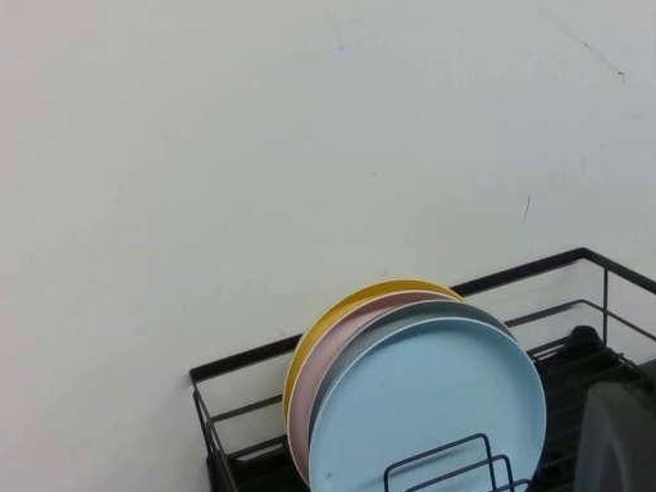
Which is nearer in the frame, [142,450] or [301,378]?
[301,378]

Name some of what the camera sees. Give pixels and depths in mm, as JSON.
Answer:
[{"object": "plate", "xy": [427, 432], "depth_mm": 610}]

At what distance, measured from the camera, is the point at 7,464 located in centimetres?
67.1

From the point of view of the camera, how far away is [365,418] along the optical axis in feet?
1.936

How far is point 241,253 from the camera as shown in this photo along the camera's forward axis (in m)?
0.680

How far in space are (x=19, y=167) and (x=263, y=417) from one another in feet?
1.061

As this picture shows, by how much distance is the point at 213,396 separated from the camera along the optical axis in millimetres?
729

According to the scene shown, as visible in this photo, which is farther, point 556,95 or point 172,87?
point 556,95

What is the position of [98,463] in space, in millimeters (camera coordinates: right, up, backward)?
(-205, -194, -699)

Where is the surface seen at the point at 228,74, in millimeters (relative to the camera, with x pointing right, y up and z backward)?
(-80, 139, -628)

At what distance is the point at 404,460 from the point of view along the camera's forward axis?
1.957ft

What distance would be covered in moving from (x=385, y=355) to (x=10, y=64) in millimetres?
350

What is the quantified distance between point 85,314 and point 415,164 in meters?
0.318

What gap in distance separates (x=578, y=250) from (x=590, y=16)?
0.758 ft

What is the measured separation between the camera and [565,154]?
75.5 cm

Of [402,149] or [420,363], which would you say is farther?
[402,149]

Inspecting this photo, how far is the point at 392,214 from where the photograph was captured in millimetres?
718

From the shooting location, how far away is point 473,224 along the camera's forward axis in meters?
0.748
